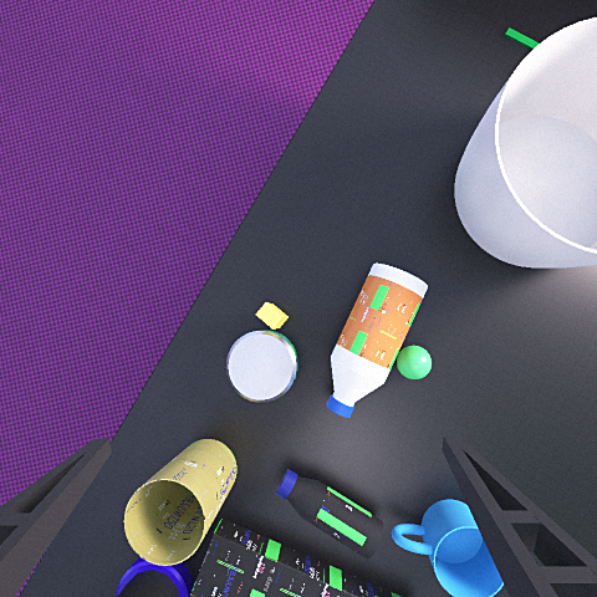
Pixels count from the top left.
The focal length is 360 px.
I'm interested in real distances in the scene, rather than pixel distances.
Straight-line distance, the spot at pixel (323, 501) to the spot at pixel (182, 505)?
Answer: 0.169 meters
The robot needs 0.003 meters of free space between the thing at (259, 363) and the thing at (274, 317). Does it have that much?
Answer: Yes
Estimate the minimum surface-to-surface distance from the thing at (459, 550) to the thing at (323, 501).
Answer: 0.010 meters
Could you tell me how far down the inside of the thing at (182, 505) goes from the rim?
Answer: 0.116 meters
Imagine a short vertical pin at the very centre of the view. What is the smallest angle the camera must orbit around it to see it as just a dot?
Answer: 6°
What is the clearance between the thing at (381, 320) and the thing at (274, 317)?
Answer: 0.068 meters
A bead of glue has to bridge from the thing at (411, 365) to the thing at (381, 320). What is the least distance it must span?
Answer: 0.007 meters
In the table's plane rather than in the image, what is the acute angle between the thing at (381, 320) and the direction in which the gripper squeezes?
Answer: 64°
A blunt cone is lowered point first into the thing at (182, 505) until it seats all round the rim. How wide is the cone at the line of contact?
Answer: 0.076 meters
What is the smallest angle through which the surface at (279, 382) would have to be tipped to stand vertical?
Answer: 89°
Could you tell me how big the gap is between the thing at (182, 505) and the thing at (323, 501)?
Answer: 0.054 meters
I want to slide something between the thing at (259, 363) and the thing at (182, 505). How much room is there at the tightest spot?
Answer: 0.072 meters
